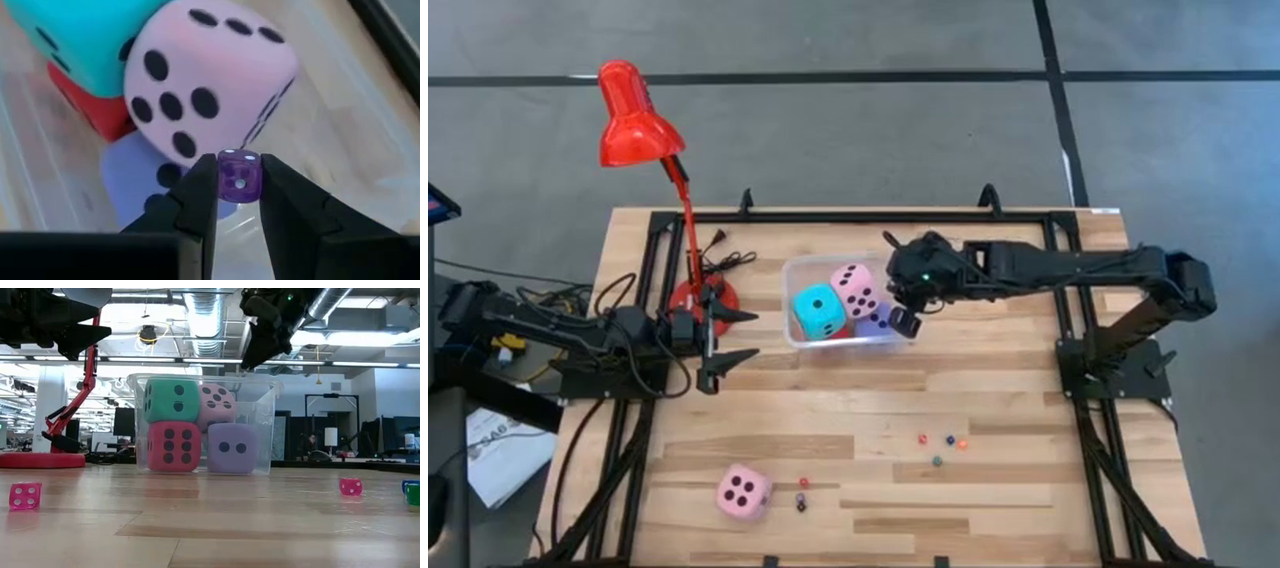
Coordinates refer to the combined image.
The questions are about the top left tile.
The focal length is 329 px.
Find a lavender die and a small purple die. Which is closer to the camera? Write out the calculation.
Lavender die: pixel (126, 175), depth: about 21.7 cm
Small purple die: pixel (239, 175), depth: about 10.1 cm
Compare the depths: 10.1 < 21.7
Closer to the camera: small purple die
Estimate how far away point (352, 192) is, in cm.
31.0
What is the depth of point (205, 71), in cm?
15.9
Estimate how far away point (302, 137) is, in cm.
32.5
